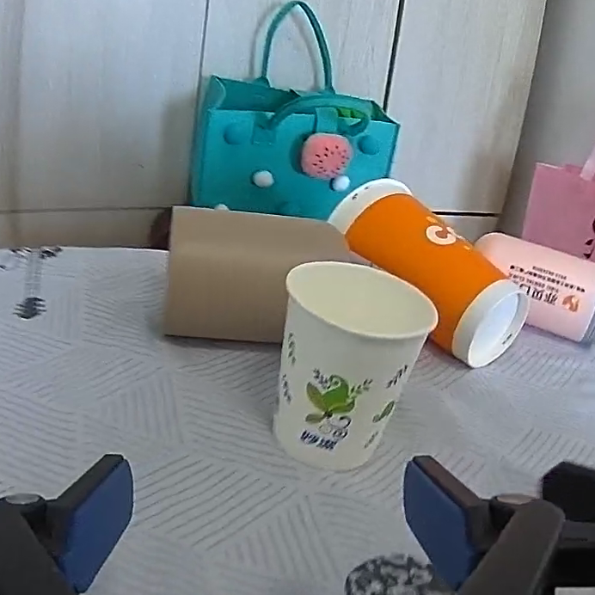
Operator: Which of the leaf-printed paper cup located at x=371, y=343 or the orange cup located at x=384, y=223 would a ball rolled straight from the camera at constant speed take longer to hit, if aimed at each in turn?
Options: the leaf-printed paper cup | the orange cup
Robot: the orange cup
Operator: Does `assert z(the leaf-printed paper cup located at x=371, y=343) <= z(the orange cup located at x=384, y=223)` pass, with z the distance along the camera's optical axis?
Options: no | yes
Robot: yes
